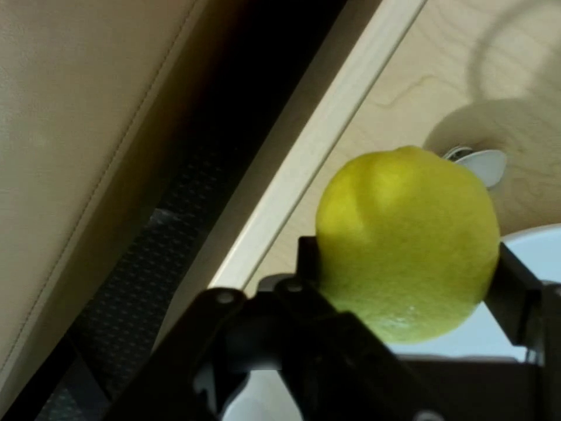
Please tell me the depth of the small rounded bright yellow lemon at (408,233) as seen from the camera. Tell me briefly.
From the lens, the small rounded bright yellow lemon at (408,233) is about 14.0 cm away.
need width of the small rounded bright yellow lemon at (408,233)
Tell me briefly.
The true width of the small rounded bright yellow lemon at (408,233) is 6.4 cm.
